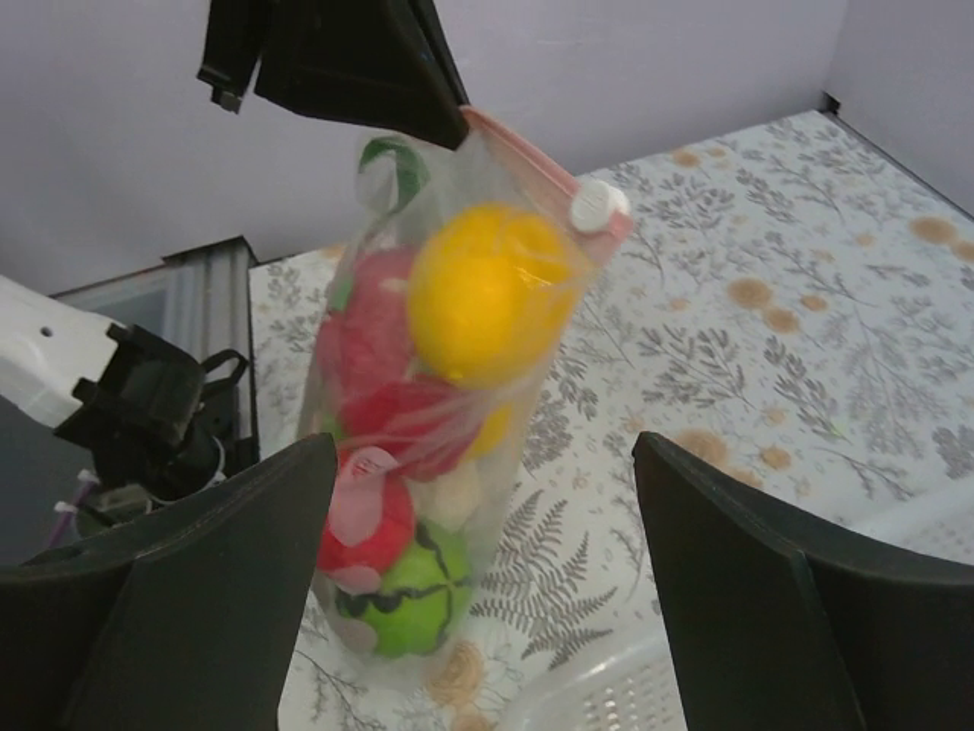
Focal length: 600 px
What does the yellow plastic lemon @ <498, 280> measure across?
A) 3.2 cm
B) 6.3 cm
B
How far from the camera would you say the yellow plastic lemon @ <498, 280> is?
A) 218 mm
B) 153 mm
A
